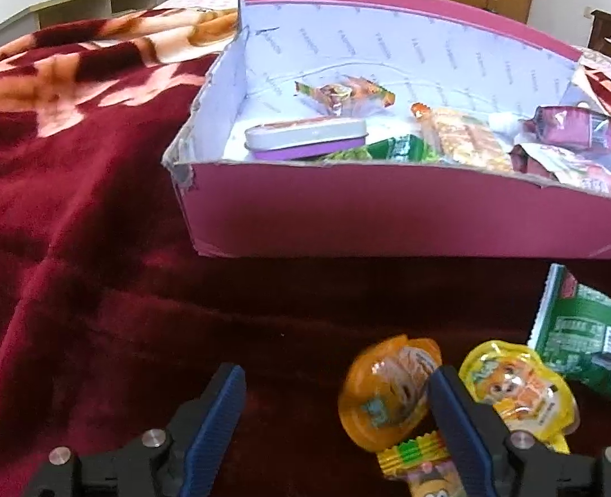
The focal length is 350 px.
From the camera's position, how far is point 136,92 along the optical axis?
24.6 centimetres

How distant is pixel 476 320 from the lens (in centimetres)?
12.6

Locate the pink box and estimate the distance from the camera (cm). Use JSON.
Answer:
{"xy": [405, 216], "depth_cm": 12.0}

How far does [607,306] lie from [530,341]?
39mm

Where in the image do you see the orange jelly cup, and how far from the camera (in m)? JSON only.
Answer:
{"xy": [382, 396], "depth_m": 0.099}

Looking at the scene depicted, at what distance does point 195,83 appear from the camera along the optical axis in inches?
9.35

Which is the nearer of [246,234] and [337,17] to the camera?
[246,234]

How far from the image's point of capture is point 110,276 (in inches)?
4.87

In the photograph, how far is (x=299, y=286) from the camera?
0.131 meters

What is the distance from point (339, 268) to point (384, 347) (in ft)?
0.128

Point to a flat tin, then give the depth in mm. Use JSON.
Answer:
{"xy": [306, 135], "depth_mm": 150}

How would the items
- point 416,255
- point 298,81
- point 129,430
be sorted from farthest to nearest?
point 298,81 → point 416,255 → point 129,430

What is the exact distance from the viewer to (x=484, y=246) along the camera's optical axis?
134 millimetres

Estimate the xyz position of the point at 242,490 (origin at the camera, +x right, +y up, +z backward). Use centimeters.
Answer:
(-2.1, -7.3, -8.5)

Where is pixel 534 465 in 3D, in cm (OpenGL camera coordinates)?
(5.0, -4.7, -5.2)

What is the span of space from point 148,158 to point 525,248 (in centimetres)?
18.9

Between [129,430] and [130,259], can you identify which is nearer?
[129,430]

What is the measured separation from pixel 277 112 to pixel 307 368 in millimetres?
172

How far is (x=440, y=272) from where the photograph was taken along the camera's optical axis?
5.37 inches

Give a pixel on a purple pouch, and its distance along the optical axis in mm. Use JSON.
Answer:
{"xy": [571, 126], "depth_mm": 159}

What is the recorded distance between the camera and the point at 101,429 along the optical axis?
8.9cm
